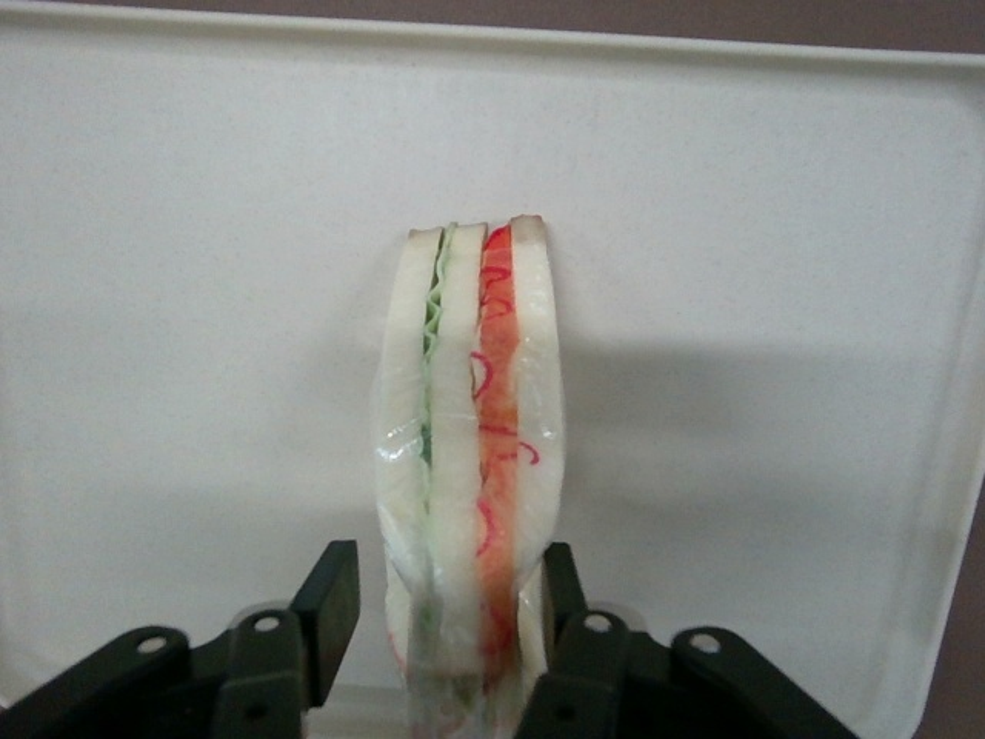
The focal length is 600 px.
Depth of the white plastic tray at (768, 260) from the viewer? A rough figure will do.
8 inches

